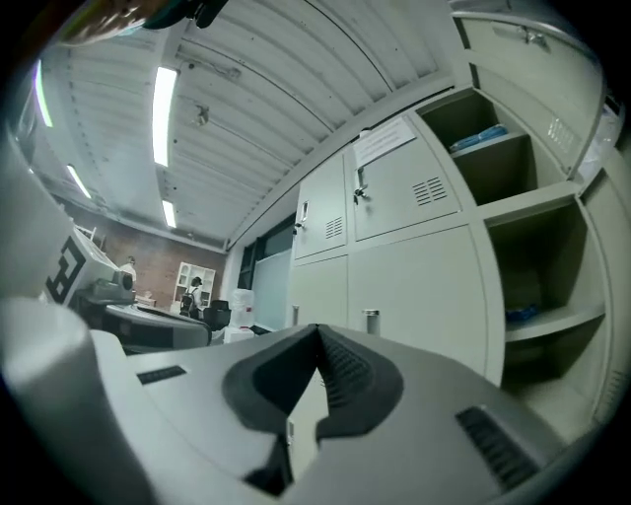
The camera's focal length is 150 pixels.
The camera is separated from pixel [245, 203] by 264.2 centimeters.
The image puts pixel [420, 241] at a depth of 27.5 centimeters.
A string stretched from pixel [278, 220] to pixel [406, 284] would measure 266.6 centimeters.
